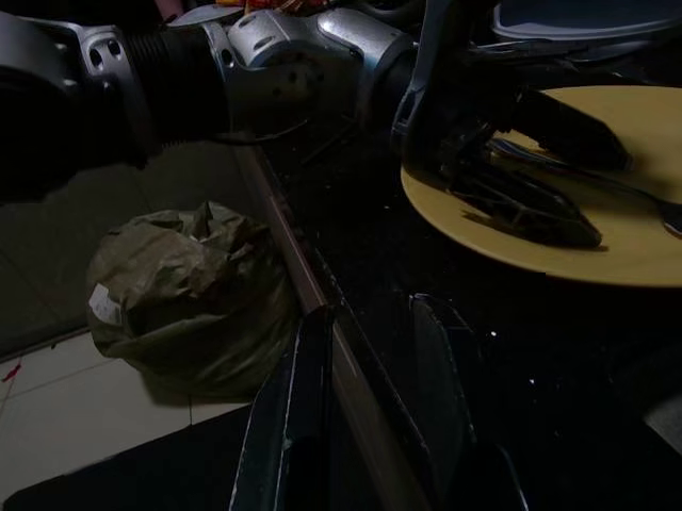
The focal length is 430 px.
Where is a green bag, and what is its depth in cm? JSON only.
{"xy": [193, 302], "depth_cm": 96.4}
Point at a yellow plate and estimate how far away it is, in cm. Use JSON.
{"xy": [619, 218], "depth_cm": 21.5}
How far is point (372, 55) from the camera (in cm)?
24.3
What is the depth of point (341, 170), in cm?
32.4
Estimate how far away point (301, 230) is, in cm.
27.0
